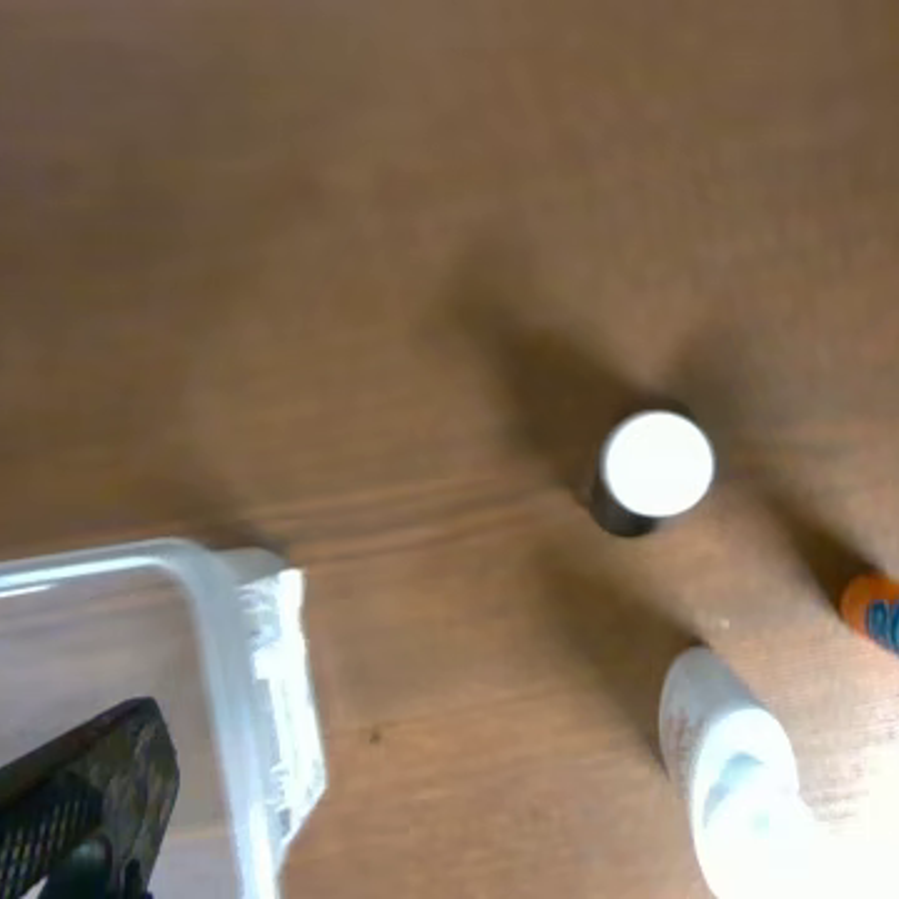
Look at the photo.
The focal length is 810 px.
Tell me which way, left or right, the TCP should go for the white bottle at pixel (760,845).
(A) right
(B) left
A
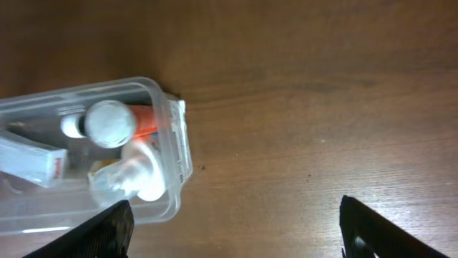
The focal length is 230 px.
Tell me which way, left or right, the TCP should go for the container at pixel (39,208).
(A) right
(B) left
B
